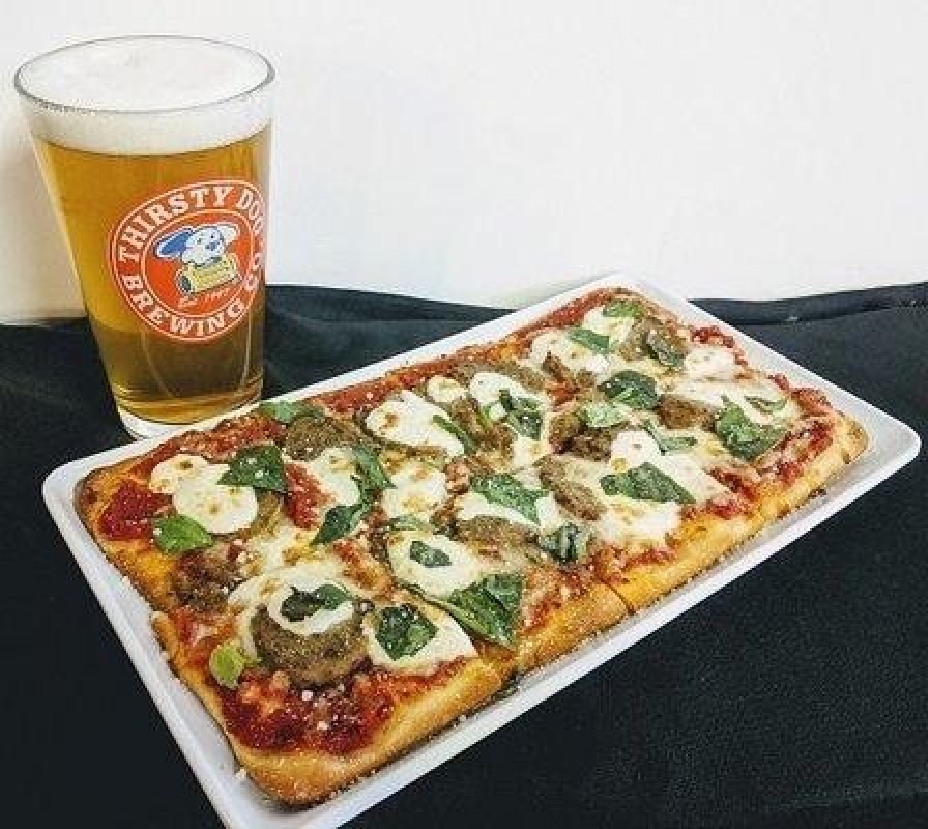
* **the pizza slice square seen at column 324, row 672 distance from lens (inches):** 18.0
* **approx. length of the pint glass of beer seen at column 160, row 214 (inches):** 5.2
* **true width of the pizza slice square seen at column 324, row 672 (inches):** 3.8
